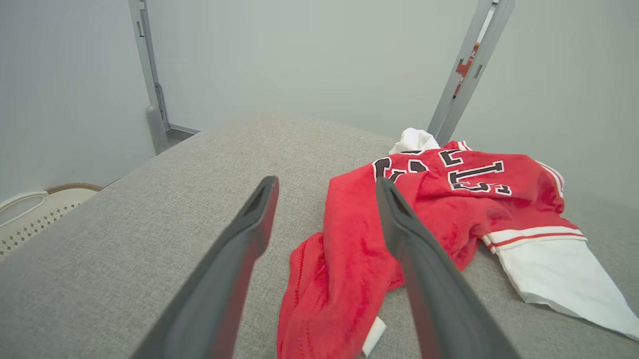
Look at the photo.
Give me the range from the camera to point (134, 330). Roughly 16.2 cm
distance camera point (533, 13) Roughly 55.5 cm
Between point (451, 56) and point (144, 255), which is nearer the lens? Point (144, 255)
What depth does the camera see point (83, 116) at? Roughly 52.2 cm
